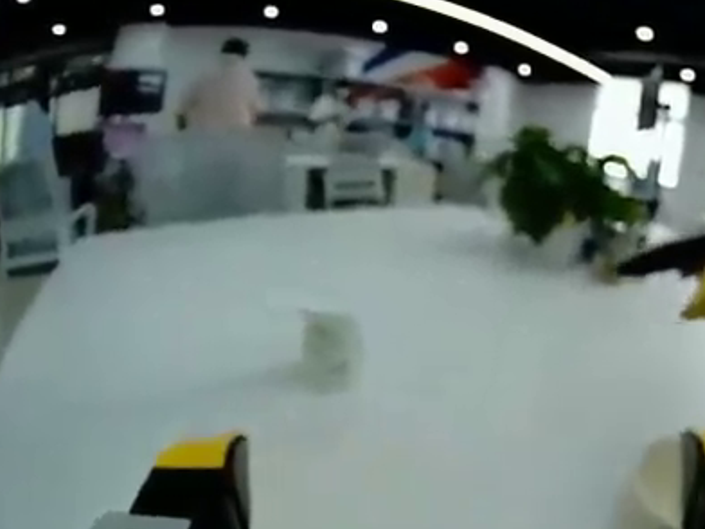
**Question:** How far from the camera would you say the spot at 529,166 is (centimeters)?
**Answer:** About 70.6 centimetres.

**Question:** Compute the depth of the spot at 578,110 in camera coordinates. Use centimeters.
**Answer:** That's 482.0 centimetres.

**Question:** how far is it the spot at 578,110 to the spot at 466,499
Use centimeters.
**Answer:** Roughly 621.1 centimetres.

**Question:** How far does the camera sit from the spot at 461,475 (centimeters)?
**Answer:** Close to 26.3 centimetres.

**Question:** the depth at the spot at 443,128 (centimeters)?
**Answer:** 560.0 centimetres.

**Question:** is the spot at 335,261 more distant from the lens than the spot at 243,98
**Answer:** no

